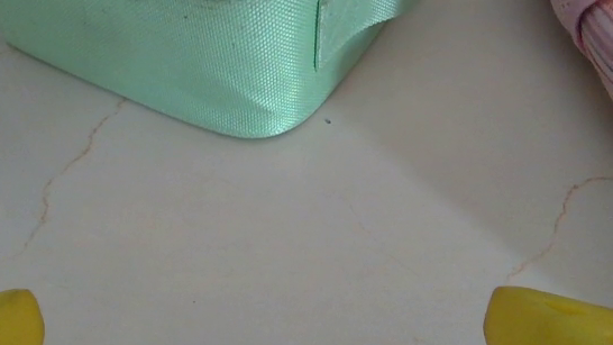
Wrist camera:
The in-plane displacement between the gripper axis and the mint-green case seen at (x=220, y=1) amounts to 1 cm to the left and 5 cm up.
In the gripper's forward direction, the gap from the tips to the mint-green case measures 9 cm.
